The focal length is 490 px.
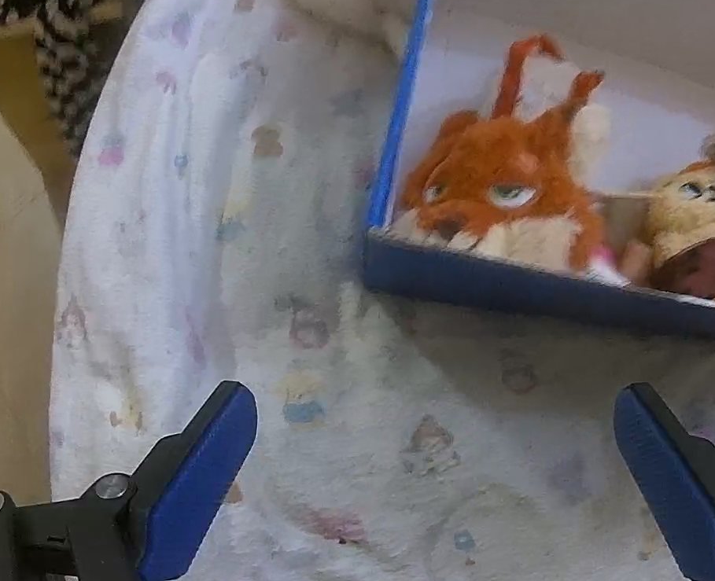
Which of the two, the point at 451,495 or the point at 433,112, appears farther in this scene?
the point at 433,112

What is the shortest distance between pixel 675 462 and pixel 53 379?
0.891ft

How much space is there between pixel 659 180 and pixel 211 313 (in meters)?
0.28

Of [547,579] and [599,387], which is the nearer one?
[547,579]

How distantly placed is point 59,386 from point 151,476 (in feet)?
0.61

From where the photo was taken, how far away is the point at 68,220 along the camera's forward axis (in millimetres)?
255

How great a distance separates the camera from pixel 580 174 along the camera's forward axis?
216 mm

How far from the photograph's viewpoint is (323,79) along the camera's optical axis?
1.067ft

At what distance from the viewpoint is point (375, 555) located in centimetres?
20.7

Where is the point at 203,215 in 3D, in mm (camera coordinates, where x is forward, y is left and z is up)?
(271, 91, 42)

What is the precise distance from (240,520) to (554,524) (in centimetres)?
15.5

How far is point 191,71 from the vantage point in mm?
312

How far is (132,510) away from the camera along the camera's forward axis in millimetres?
71

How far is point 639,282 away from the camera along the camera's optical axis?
0.25 m

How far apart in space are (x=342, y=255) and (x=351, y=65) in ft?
0.52

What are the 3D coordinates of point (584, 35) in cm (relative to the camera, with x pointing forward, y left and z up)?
(29.9, -16.7, 19.2)

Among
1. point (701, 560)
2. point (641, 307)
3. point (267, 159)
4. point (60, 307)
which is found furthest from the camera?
point (267, 159)

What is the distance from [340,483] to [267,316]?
94 mm

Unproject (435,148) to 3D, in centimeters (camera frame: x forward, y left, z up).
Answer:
(24.9, -4.1, 7.6)

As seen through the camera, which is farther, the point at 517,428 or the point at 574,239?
the point at 517,428

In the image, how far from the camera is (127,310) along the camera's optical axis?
225 mm

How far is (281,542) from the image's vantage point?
0.20 meters

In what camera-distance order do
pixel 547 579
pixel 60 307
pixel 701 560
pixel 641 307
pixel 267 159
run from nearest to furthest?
pixel 701 560
pixel 641 307
pixel 547 579
pixel 60 307
pixel 267 159
